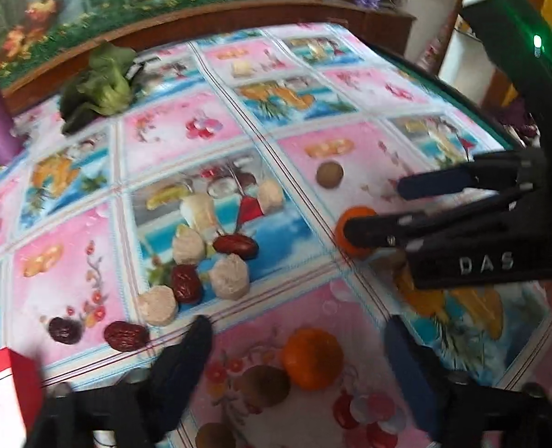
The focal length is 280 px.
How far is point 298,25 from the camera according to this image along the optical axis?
504mm

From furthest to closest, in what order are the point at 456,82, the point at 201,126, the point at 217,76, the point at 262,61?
1. the point at 456,82
2. the point at 262,61
3. the point at 217,76
4. the point at 201,126

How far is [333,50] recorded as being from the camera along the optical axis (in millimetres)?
456

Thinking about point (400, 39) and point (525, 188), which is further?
point (400, 39)

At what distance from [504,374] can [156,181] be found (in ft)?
1.053

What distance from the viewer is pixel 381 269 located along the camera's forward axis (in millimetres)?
188

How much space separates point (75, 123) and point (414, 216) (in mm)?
396

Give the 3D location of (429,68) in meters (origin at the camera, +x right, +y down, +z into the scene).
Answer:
(0.762, -0.824, 1.150)

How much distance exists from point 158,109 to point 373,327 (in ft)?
1.112

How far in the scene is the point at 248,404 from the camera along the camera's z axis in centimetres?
13.3

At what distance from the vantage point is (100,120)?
317mm

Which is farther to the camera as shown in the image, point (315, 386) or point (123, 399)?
point (315, 386)

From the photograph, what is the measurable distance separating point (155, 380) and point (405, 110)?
389 millimetres

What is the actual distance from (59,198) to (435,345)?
35.4 cm

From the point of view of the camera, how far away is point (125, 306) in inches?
6.65

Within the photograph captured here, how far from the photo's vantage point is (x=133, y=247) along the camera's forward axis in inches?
7.77

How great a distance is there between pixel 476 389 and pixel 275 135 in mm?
267

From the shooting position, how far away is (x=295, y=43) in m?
0.455

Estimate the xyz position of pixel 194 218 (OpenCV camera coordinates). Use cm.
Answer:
(-6.3, -0.5, 21.4)

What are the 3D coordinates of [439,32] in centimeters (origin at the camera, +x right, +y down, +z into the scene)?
(78.3, -99.0, 100.4)

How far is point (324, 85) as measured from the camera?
1.187 feet

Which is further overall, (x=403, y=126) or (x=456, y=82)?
(x=456, y=82)

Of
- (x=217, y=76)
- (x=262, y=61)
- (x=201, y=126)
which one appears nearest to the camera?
(x=201, y=126)
